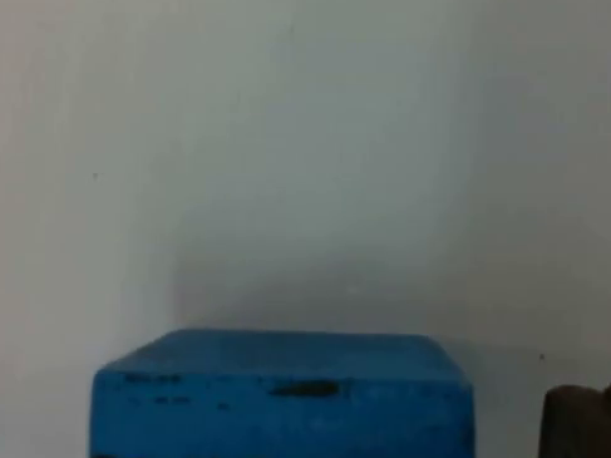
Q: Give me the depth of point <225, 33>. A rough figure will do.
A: 17 cm
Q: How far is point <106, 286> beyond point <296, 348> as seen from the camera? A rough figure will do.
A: 3 cm
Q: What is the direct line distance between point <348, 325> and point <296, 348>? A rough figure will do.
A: 3 cm
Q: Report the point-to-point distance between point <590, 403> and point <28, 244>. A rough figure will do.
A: 12 cm
